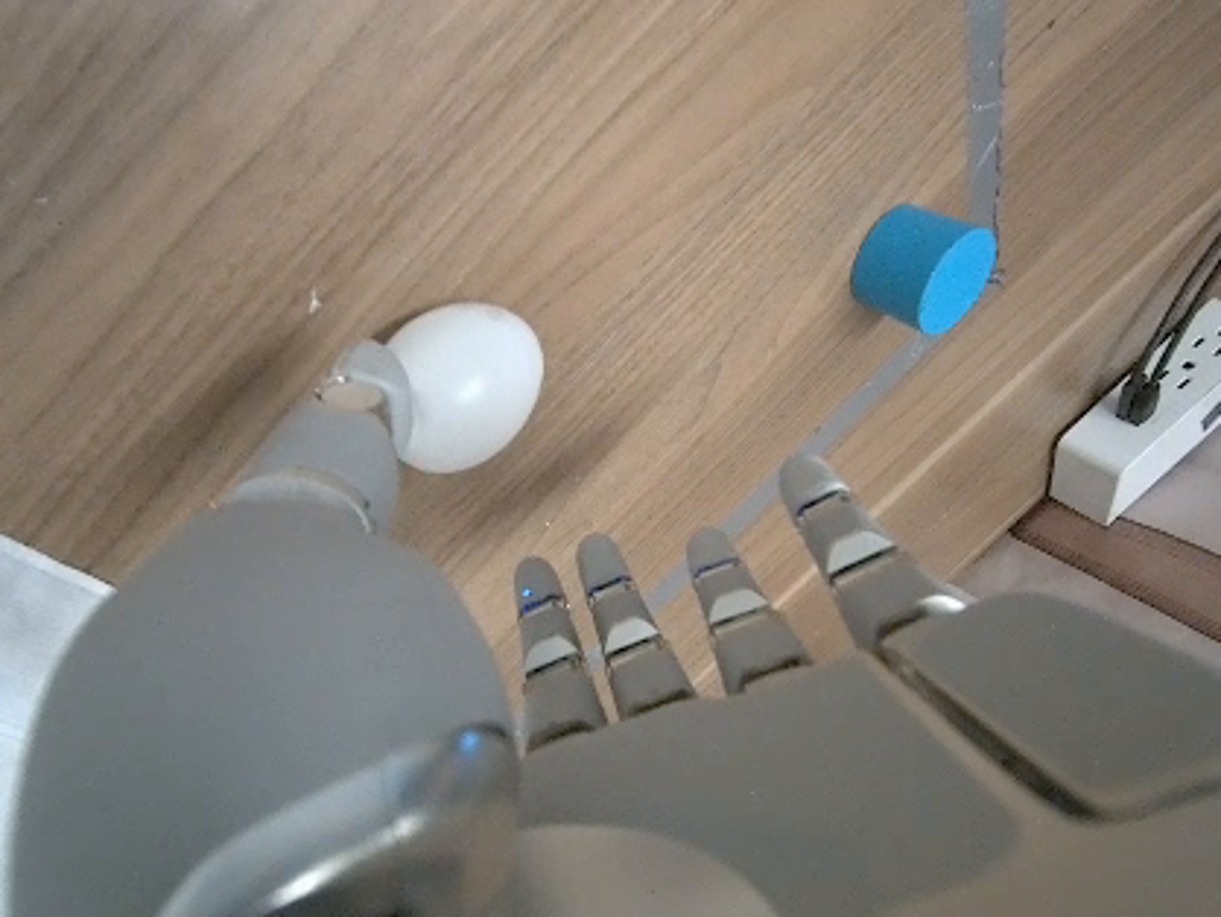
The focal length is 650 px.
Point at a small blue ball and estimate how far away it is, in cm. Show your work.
Position in the image: (924, 270)
Edge pixels: (863, 244), (983, 292)
Span in the image = √((983 − 863)² + (292 − 244)²) = 129 px
Real span ≈ 5.3 cm
Depth = focal length × real span / span in the image = 650 × 5.3 / 129 = 26.7 cm
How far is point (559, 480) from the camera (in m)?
0.27
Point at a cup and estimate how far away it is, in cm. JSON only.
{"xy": [462, 386], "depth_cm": 18.0}
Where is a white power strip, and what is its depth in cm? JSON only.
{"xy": [1199, 389], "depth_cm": 45.4}
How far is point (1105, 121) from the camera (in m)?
0.31
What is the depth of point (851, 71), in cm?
22.8
